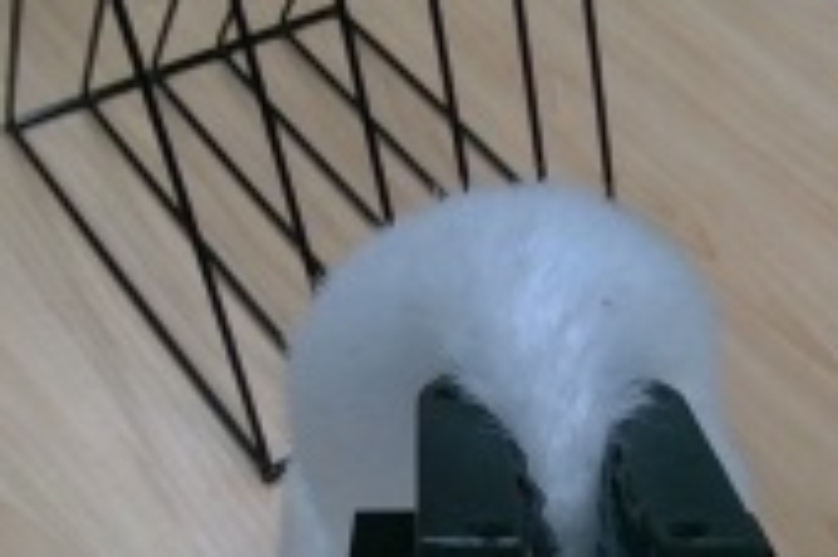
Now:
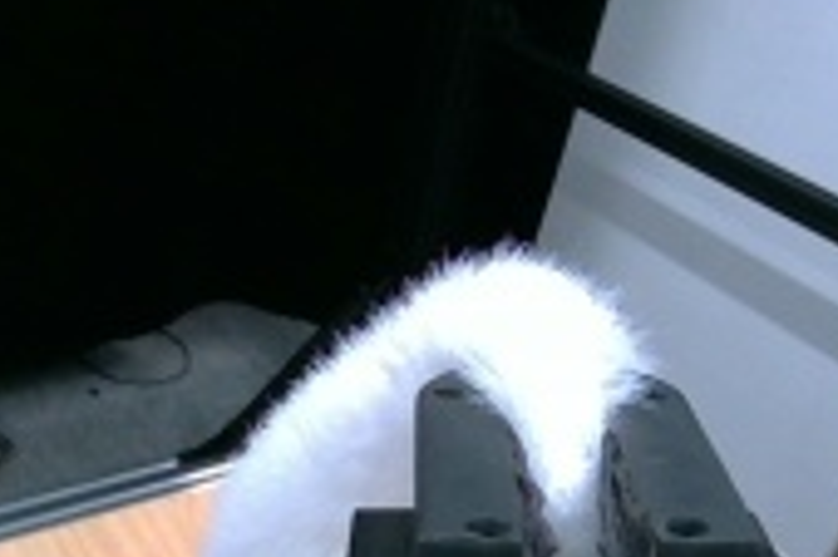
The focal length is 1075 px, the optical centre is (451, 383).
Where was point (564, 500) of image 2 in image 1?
moved
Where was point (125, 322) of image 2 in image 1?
out of view
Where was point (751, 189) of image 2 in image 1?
out of view
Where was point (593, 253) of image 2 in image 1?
out of view
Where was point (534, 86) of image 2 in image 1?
out of view
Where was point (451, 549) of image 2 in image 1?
on the gripper
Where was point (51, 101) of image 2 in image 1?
out of view
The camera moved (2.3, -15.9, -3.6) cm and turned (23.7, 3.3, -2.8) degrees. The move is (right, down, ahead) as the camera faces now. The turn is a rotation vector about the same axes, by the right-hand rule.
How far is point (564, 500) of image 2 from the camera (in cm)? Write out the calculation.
Match in image 1: it moved, so can't triangulate
Estimated depth: about 10.0 cm
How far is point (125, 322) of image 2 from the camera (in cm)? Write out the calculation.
Match in image 1: out of view, so can't triangulate
Estimated depth: about 176.0 cm
